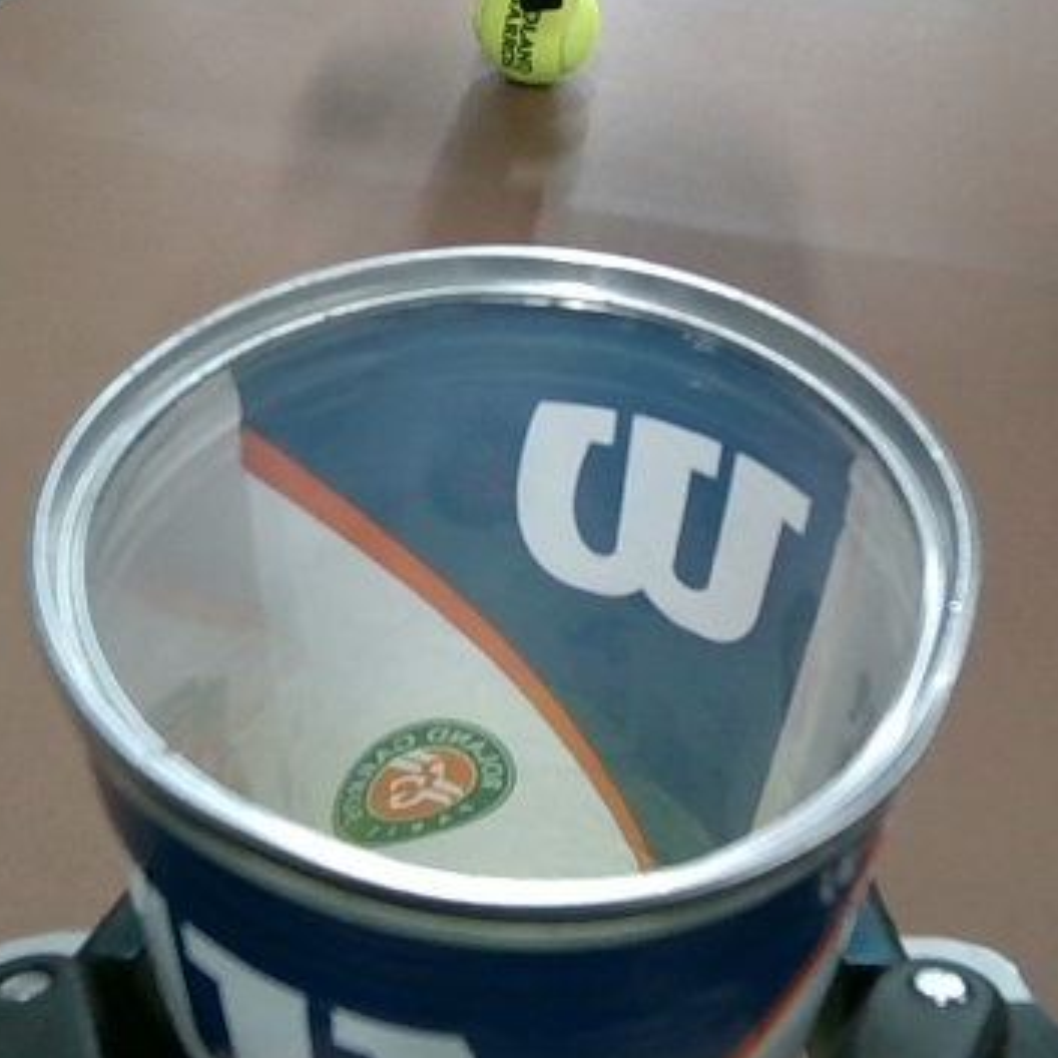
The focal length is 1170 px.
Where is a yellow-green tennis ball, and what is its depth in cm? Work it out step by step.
Position in the image: (539, 46)
Opposite edges: (472, 18), (598, 25)
Size in the image = √((598 - 472)² + (25 - 18)²) = 126 px
True size ≈ 6.8 cm
Distance from the camera = focal length · true size / size in the image = 1170 · 6.8 / 126 = 63.1 cm
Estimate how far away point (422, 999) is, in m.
0.09
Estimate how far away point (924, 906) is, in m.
0.30
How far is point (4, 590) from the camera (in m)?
0.34
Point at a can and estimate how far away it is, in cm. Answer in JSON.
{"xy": [506, 602], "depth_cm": 15.8}
